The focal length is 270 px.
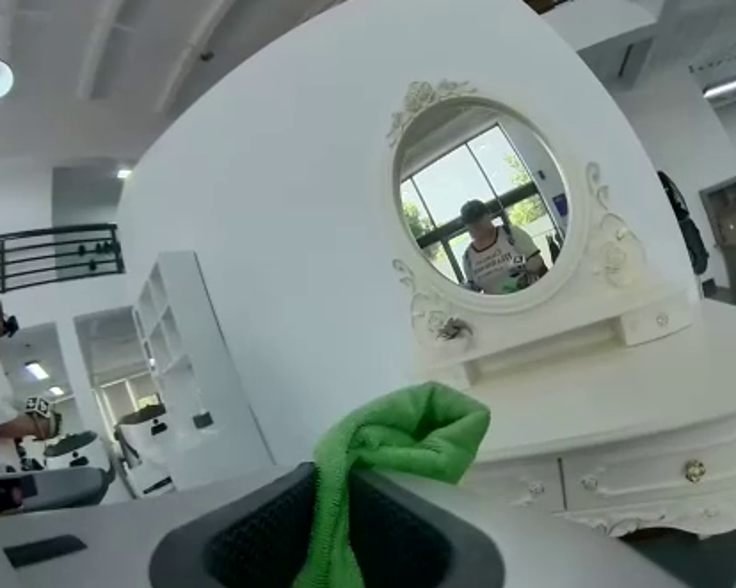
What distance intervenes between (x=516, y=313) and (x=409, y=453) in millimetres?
697

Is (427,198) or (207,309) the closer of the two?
(427,198)

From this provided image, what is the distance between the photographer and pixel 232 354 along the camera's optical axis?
1.451 metres

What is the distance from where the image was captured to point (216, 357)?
55.37 inches

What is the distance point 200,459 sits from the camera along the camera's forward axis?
108.7 cm

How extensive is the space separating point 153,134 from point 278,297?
501.4cm

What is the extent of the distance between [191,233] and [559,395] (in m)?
2.007

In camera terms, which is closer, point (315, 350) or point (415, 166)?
point (415, 166)

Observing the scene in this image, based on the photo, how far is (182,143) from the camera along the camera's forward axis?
158.3 centimetres

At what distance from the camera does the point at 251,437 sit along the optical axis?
1360mm

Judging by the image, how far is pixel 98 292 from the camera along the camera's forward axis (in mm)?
2309

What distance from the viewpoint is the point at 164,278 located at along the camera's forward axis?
4.397 ft

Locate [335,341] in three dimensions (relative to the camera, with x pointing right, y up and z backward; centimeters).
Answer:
(-12.9, -19.0, -104.5)

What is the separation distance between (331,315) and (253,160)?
0.863m

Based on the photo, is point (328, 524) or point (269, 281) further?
point (269, 281)

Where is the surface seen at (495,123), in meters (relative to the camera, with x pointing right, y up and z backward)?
(0.363, 0.486, -0.683)

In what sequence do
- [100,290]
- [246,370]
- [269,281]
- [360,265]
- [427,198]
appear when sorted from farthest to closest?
[100,290]
[246,370]
[269,281]
[360,265]
[427,198]

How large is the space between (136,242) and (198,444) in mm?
2416

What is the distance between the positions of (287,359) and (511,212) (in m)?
1.068

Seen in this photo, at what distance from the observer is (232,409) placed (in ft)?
4.431

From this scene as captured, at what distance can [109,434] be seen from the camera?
1.836 metres

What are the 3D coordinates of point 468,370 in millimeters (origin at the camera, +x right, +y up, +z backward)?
(264, -193, -665)

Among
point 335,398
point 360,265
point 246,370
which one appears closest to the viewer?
point 360,265
